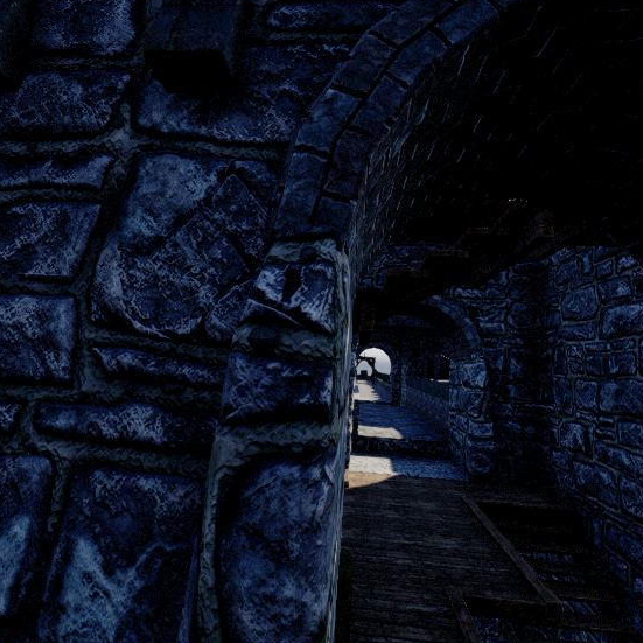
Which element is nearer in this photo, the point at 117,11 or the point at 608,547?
the point at 117,11

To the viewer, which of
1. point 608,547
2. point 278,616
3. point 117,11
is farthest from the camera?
point 608,547

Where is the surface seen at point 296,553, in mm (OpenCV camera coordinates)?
(-72, 699, 1152)

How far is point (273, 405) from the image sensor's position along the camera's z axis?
1.20m

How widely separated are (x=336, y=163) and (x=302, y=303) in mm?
576

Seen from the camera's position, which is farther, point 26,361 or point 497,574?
point 497,574

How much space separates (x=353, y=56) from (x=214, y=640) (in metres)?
2.06

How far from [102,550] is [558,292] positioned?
913 cm

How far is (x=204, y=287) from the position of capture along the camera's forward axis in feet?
4.87

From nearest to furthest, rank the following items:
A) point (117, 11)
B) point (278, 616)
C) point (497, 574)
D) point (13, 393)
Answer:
point (278, 616)
point (13, 393)
point (117, 11)
point (497, 574)

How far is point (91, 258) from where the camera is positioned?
1547mm

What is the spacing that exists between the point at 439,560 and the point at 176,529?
477cm

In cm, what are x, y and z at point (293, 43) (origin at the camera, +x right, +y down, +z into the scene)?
(-12, -120, 158)

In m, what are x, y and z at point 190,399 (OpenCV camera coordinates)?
(-0.49, 0.29, 1.44)

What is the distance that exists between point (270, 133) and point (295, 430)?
119 cm

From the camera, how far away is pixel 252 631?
1127 millimetres

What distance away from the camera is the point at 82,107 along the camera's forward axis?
1.64 meters

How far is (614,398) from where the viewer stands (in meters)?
6.20

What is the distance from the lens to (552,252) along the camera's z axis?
439 cm

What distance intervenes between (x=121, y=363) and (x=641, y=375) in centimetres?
706

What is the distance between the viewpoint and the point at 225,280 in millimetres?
1481

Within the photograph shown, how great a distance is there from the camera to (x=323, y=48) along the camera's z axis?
1.57 meters

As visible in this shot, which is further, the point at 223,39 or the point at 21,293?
the point at 21,293
